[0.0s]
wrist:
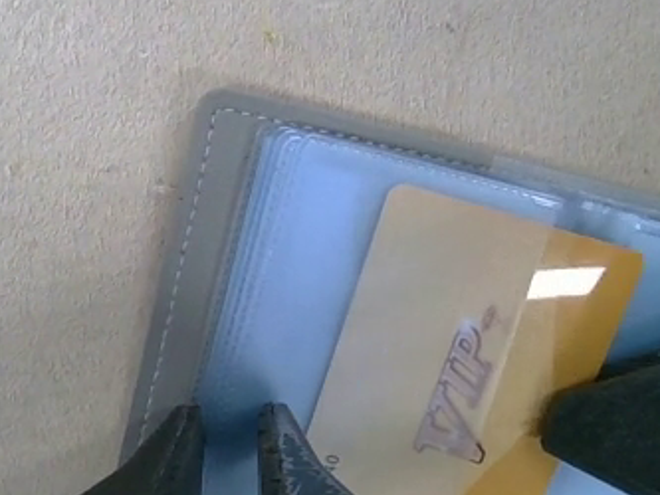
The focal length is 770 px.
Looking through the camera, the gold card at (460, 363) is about 15.6 centimeters away.
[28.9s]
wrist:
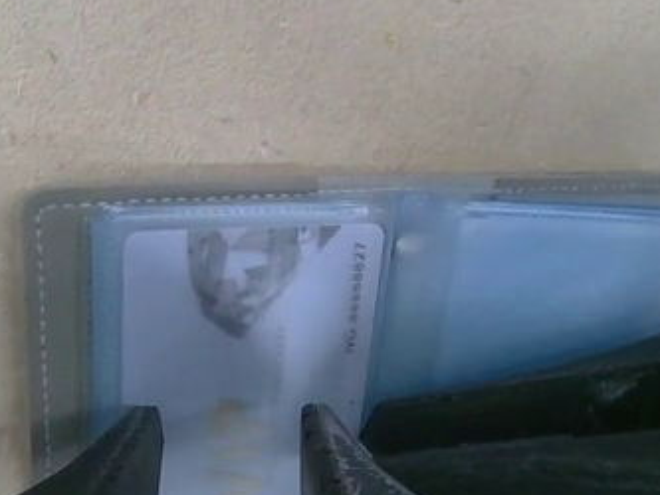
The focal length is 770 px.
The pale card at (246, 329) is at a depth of 15.5 centimeters.
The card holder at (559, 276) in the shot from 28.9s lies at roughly 17.5 centimeters from the camera.
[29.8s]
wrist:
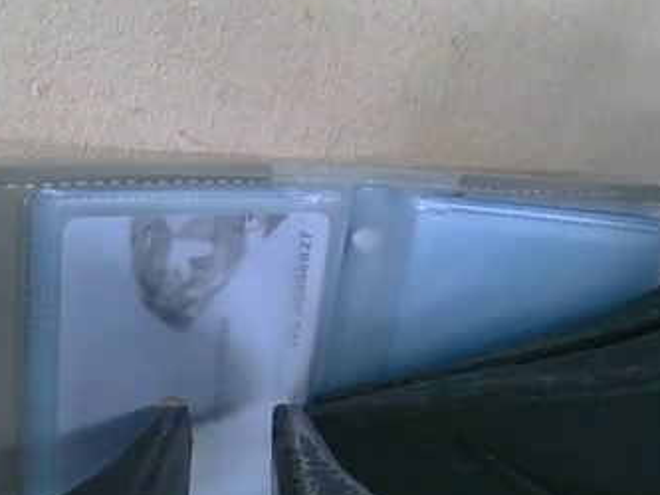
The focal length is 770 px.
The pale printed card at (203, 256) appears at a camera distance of 14.2 centimeters.
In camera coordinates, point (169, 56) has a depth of 13.8 centimeters.
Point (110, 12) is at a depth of 13.1 centimeters.
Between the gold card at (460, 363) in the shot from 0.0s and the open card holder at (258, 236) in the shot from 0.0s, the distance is 4.8 centimeters.
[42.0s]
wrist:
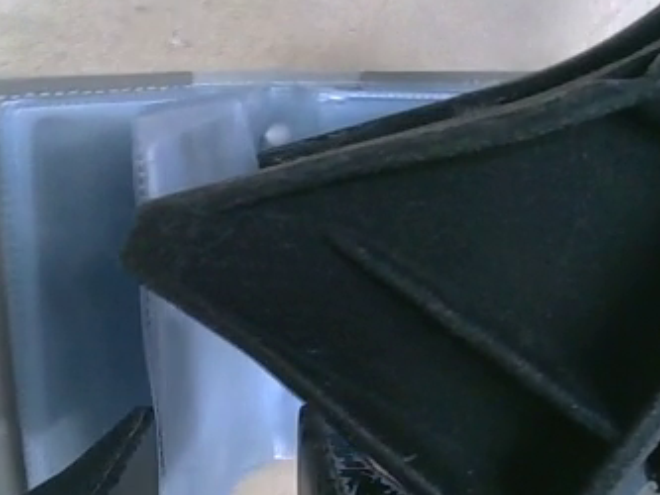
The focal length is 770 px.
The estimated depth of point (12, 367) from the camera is 15.3 centimeters.
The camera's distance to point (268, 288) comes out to 11.6 centimeters.
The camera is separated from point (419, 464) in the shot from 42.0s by 10.8 centimeters.
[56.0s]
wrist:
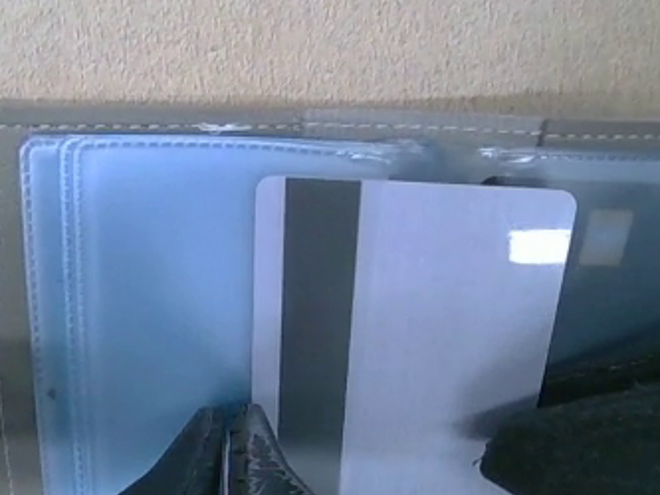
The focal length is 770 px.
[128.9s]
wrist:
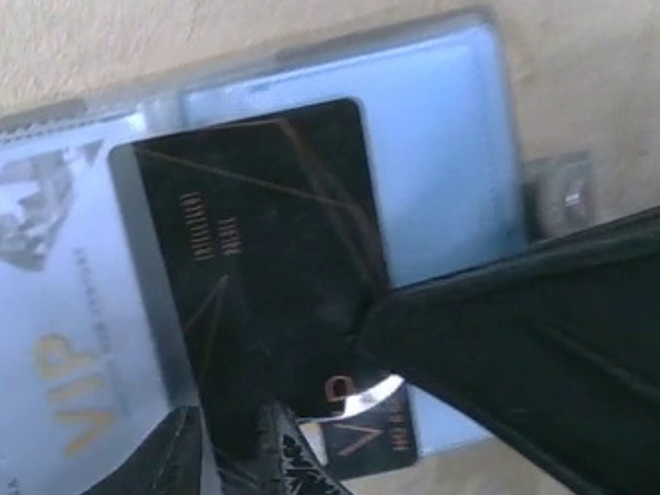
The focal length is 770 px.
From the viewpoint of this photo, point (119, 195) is 15.5 centimeters away.
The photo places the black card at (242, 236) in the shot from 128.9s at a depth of 16.3 centimeters.
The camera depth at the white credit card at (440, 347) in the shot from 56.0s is 14.3 centimeters.
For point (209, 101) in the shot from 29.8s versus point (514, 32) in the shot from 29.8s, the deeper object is point (514, 32) in the shot from 29.8s.
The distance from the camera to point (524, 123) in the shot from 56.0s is 14.5 centimeters.
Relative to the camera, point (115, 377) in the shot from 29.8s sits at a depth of 13.9 centimeters.
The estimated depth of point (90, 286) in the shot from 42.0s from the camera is 16.0 centimeters.
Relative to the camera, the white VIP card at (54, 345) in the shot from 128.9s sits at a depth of 15.4 centimeters.
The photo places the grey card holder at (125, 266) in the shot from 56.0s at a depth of 13.3 centimeters.
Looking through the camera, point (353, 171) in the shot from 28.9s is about 16.5 centimeters away.
